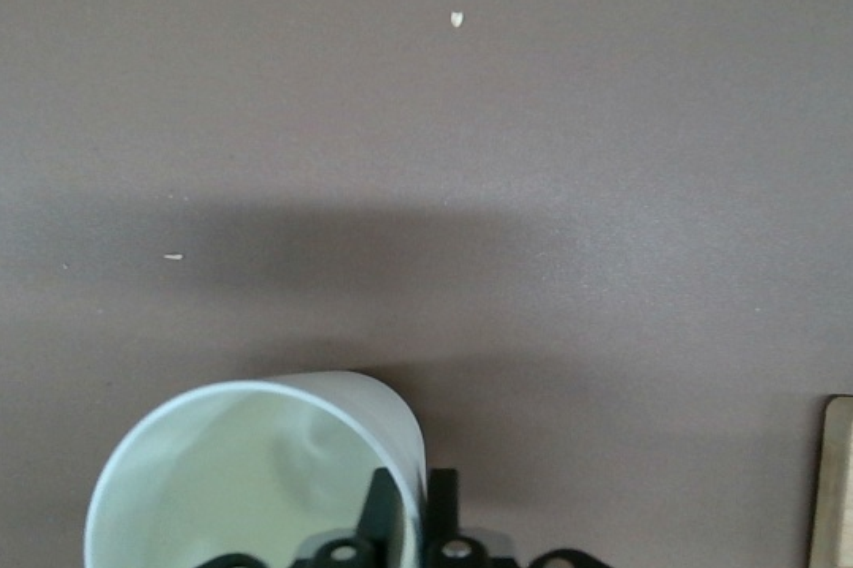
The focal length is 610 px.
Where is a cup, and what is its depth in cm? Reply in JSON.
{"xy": [241, 465], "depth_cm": 18.8}
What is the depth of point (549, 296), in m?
0.208
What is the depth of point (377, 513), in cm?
13.5
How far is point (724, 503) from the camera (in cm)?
20.9
